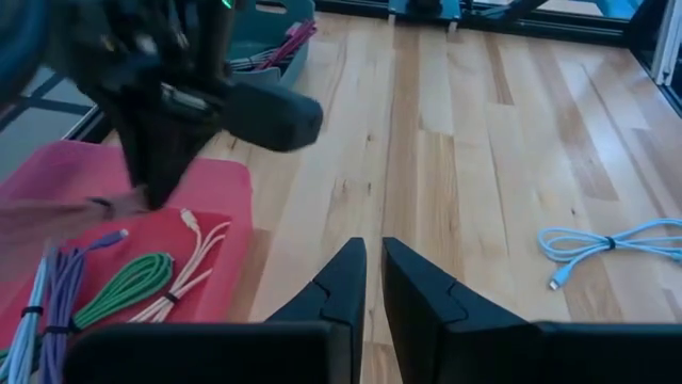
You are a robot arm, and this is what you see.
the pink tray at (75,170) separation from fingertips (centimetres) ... 32.4
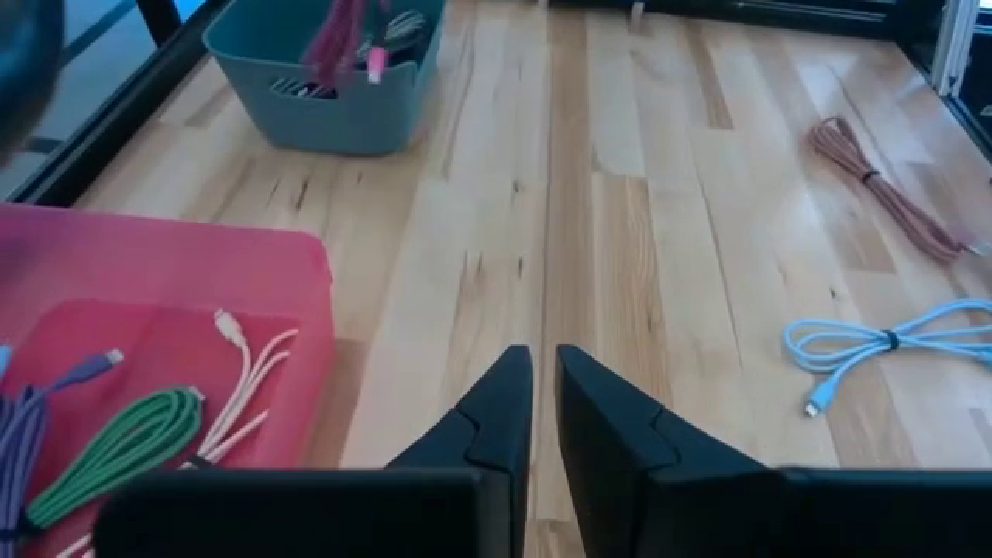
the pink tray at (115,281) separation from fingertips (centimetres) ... 28.6
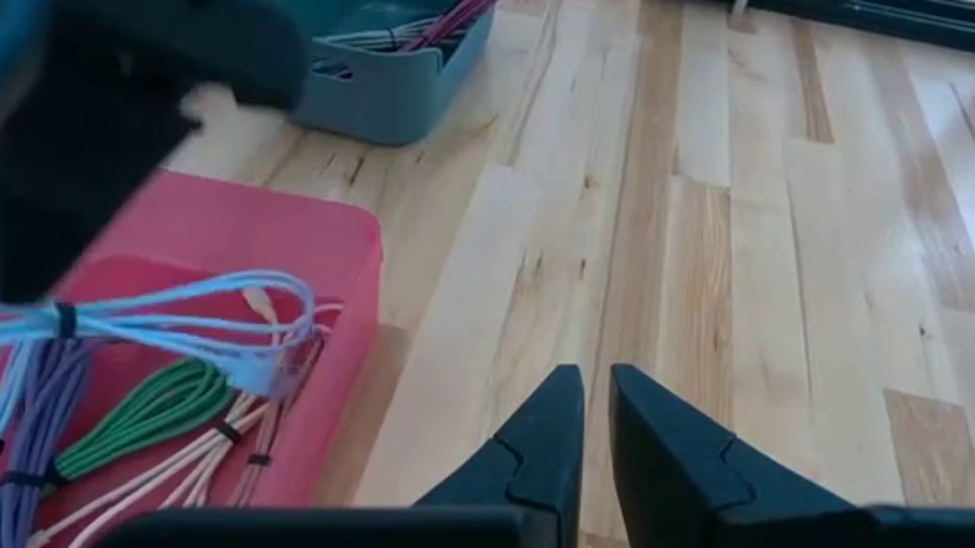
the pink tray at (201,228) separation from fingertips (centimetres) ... 27.4
